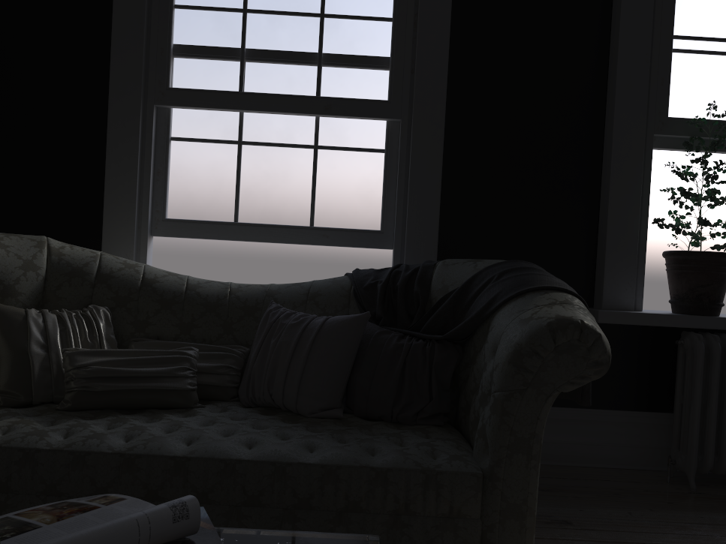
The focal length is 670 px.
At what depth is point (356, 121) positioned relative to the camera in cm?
378

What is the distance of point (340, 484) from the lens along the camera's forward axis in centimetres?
214

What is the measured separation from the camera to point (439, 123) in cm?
367

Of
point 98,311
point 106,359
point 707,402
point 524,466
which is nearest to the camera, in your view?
point 524,466

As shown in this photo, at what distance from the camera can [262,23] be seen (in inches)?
146

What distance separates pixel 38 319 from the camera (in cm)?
278

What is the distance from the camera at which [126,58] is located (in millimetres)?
3653

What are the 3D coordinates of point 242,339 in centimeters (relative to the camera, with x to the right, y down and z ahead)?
(-56, 31, 309)

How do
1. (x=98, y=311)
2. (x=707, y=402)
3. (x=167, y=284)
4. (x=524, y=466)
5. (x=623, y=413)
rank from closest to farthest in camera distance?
(x=524, y=466) → (x=98, y=311) → (x=167, y=284) → (x=707, y=402) → (x=623, y=413)

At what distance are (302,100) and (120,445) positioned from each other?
2.17 m

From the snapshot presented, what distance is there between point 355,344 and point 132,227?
1.61m

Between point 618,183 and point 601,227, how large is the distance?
0.26 meters

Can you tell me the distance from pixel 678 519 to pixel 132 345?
8.52 feet

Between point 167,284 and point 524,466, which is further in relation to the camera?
point 167,284

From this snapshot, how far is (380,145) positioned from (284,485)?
2186 millimetres

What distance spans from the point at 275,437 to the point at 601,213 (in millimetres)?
2369

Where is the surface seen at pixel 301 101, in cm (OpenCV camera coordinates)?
(-34, -94, 369)

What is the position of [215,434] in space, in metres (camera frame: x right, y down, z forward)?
(-0.52, 0.58, 2.36)

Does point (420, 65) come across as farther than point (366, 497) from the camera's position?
Yes

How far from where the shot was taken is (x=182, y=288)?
10.5 feet

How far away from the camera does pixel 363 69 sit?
3.72m

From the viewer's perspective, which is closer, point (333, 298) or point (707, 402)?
point (333, 298)

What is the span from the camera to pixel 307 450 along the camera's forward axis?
7.45ft
